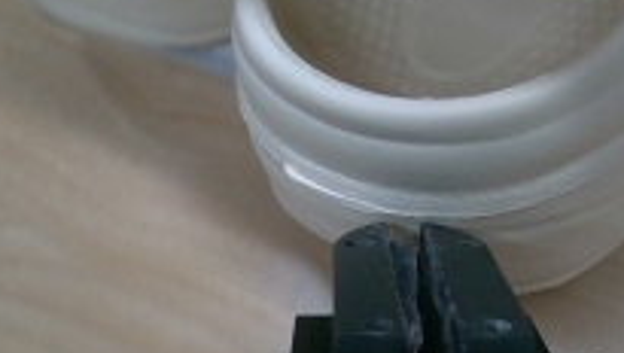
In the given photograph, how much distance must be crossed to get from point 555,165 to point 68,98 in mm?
152

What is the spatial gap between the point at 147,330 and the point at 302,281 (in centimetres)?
4.0

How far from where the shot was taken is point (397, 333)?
0.243ft

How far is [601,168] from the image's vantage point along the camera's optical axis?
0.373ft

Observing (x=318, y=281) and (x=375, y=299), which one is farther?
(x=318, y=281)

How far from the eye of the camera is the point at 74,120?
202 mm

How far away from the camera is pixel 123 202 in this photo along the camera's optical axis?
18.2 centimetres

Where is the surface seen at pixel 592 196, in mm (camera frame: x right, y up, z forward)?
(47, -3, 108)

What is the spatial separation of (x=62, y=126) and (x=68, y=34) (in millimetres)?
37

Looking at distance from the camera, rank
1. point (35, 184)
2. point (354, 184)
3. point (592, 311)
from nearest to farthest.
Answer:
point (354, 184)
point (592, 311)
point (35, 184)

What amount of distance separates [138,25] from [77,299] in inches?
2.80

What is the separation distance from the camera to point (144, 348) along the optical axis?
0.520 feet

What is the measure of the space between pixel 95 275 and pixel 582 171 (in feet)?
0.399

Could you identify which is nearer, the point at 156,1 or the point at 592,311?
the point at 592,311

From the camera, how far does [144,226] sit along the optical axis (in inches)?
6.96

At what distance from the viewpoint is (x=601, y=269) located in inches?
5.57

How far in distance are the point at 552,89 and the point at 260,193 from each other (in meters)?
0.090

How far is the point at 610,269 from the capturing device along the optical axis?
0.462ft

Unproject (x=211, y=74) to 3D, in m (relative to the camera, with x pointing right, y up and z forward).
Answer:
(-0.029, 0.029, 0.198)

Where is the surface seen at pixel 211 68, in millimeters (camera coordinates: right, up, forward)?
(-28, 30, 195)

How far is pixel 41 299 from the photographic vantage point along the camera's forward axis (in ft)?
0.567

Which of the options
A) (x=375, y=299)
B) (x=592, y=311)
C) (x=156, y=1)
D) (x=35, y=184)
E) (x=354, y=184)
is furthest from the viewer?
(x=35, y=184)

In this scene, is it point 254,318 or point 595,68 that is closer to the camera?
point 595,68
